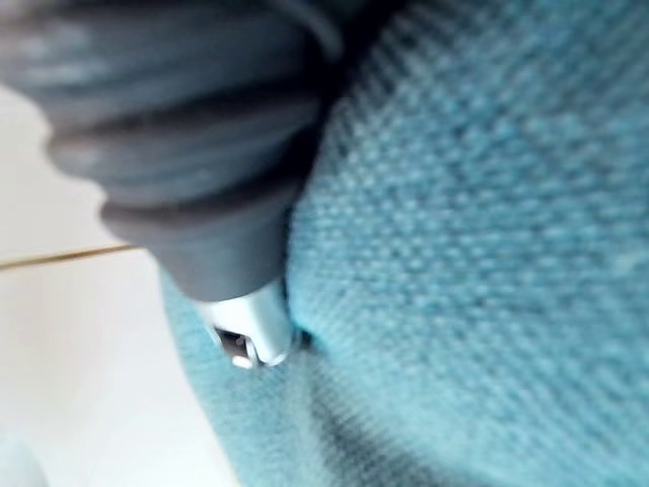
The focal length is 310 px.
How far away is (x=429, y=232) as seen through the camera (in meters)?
0.06

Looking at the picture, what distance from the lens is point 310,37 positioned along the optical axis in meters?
0.06

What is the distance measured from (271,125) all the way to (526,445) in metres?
0.08

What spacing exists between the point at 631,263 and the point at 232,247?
7.5 cm

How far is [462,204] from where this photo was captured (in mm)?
60

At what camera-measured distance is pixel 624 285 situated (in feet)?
0.16

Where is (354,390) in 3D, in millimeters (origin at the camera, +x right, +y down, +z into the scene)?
(10, 38, 84)

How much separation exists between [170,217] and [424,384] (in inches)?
2.80

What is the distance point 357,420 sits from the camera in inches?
3.38

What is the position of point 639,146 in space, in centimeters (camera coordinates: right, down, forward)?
(5.0, -1.7, 4.6)

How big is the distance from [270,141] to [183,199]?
0.90 inches

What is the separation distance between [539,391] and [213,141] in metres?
0.08

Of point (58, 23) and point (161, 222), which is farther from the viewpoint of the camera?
point (161, 222)

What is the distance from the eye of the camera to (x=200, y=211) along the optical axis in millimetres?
67

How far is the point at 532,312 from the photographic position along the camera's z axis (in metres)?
0.06

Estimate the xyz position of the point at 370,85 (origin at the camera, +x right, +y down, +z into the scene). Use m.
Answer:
(0.011, -0.035, 0.064)

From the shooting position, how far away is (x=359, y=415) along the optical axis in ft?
0.28

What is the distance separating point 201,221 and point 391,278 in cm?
4.4

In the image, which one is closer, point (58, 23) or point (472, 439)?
point (58, 23)

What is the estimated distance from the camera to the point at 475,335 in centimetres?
6.6
